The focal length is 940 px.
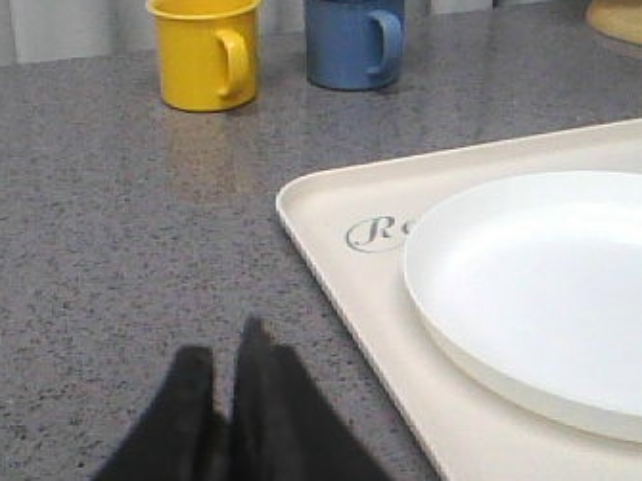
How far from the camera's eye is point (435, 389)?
37.0cm

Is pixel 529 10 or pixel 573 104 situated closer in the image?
pixel 573 104

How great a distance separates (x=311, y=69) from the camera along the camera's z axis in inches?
26.36

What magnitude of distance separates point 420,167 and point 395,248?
0.080m

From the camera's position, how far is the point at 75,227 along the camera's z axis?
1.598 feet

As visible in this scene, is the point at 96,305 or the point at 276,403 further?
the point at 96,305

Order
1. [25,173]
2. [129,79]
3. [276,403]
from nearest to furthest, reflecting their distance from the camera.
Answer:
[276,403]
[25,173]
[129,79]

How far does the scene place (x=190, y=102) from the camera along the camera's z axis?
2.048 feet

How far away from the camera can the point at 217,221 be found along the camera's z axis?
49.3 centimetres

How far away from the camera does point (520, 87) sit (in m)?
0.660

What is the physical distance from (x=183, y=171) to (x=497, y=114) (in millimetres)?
211

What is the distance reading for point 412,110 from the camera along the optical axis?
0.625 metres

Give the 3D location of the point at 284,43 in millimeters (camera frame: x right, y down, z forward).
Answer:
(-29, -160, 756)

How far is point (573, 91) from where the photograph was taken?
65.1cm

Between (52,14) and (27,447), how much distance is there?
457 millimetres

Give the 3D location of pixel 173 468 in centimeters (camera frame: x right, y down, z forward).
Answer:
(-1.4, 2.1, 8.8)

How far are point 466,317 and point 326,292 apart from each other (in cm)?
6.0

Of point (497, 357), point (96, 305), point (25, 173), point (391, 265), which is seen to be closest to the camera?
point (497, 357)

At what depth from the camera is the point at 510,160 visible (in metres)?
0.544

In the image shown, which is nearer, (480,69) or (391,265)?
(391,265)

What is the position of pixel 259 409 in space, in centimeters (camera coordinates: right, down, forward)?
(-0.7, 1.8, 10.3)

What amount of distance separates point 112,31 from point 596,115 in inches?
14.70

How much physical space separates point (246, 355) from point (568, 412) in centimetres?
24.5
